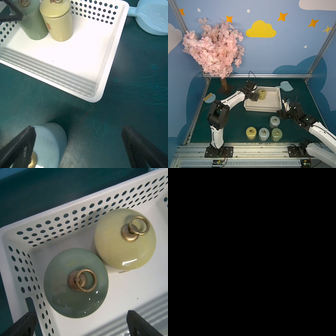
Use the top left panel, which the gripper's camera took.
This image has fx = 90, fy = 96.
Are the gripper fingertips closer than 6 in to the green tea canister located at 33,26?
no
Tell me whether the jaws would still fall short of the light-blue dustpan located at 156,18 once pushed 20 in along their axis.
no
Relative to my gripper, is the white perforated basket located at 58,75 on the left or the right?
left
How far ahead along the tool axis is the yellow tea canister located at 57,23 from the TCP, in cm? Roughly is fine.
22 cm
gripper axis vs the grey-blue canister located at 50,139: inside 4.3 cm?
no
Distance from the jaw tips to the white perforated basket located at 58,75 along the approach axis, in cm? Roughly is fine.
19 cm
